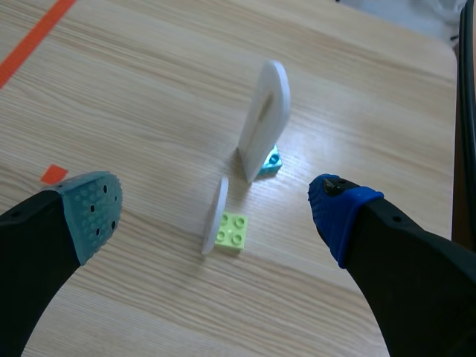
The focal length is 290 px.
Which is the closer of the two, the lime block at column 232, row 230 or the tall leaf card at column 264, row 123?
The tall leaf card.

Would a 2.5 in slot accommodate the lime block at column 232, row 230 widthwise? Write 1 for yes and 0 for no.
1

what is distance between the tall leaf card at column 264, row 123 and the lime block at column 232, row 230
0.113 m.

